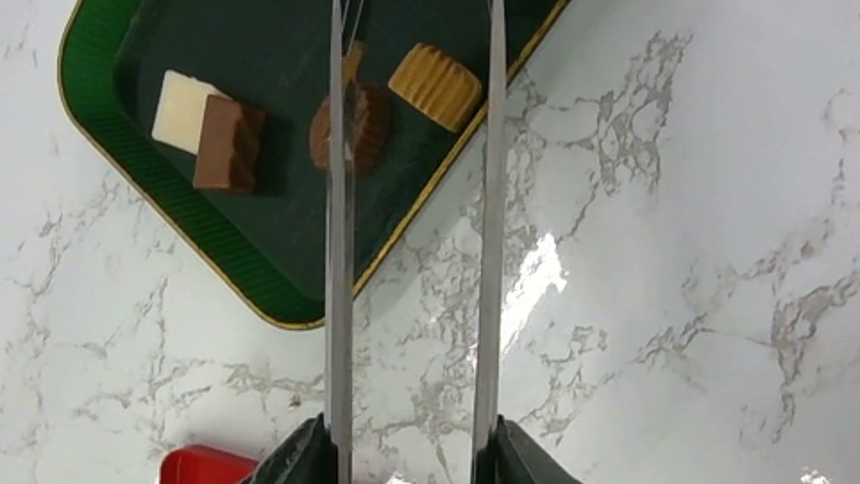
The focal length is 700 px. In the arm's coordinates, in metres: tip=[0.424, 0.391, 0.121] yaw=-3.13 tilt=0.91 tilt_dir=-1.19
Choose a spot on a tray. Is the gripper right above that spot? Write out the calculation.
Tray: pixel (145, 20)
Going straight down, the gripper lands at: (537, 388)
Gap right in the picture ~ -0.173 m
Gap up in the picture ~ 0.155 m
Picture right, in the arm's axes = (cos(yaw), sin(yaw)) = (cos(-3.13), sin(-3.13)) = (-1.000, -0.012)
Picture up, in the arm's axes = (-sin(yaw), cos(yaw)) = (0.012, -1.000)
Move = gap right * picture right + gap up * picture up = -0.173 * (-1.000, -0.012) + 0.155 * (0.012, -1.000) = (0.175, -0.153) m
New position = tip + move = (0.424, 0.391) + (0.175, -0.153) = (0.599, 0.238) m
Length of the move = sqrt(0.175**2 + (-0.153)**2) = 0.232 m
Lined up (within 0.02 m)? 0.232 >= 0.02, so no
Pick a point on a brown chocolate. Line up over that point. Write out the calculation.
Brown chocolate: pixel (233, 124)
Going straight down, the gripper lands at: (537, 388)
Gap right in the picture ~ -0.110 m
Gap up in the picture ~ 0.097 m
Picture right, in the arm's axes = (cos(yaw), sin(yaw)) = (cos(-3.13), sin(-3.13)) = (-1.000, -0.012)
Picture up, in the arm's axes = (-sin(yaw), cos(yaw)) = (0.012, -1.000)
Move = gap right * picture right + gap up * picture up = -0.110 * (-1.000, -0.012) + 0.097 * (0.012, -1.000) = (0.111, -0.096) m
New position = tip + move = (0.424, 0.391) + (0.111, -0.096) = (0.535, 0.295) m
Length of the move = sqrt(0.111**2 + (-0.096)**2) = 0.147 m
Already lined up (within 0.02 m)? 0.147 >= 0.02, so no
